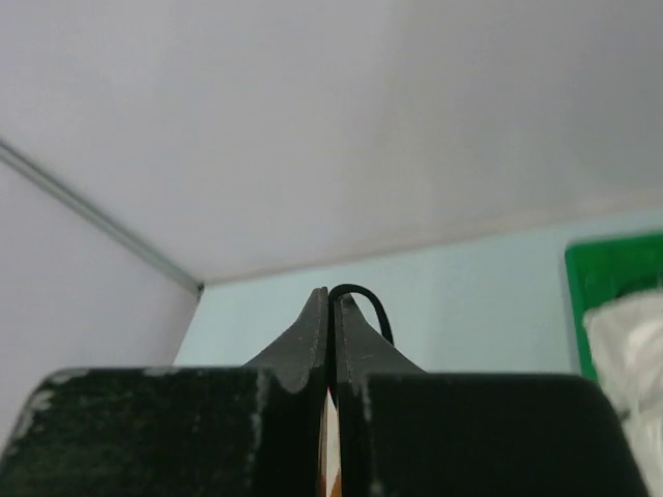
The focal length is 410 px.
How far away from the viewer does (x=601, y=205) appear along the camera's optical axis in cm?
58.1

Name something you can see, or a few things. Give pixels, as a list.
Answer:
- black strap (381, 310)

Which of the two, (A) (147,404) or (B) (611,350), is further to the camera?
(B) (611,350)

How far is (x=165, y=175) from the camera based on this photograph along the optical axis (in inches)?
28.19

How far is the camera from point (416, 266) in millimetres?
737

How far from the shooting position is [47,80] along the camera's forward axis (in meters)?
0.598

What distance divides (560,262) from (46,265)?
0.923 m

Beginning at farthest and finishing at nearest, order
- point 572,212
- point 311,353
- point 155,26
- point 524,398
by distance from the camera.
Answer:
1. point 572,212
2. point 155,26
3. point 311,353
4. point 524,398

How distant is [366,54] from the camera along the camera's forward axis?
0.478 metres

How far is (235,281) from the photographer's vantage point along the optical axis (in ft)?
3.191

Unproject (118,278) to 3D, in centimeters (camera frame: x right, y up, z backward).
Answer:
(-48.1, -7.7, -91.0)

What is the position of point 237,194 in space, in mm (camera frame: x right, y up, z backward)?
(-165, 89, -716)

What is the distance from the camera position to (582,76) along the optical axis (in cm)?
44.8

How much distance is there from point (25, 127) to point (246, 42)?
1.537ft

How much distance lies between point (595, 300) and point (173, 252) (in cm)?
81.4

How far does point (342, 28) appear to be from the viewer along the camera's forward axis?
18.07 inches

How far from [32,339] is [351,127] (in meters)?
0.702

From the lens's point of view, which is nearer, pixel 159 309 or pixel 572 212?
pixel 572 212
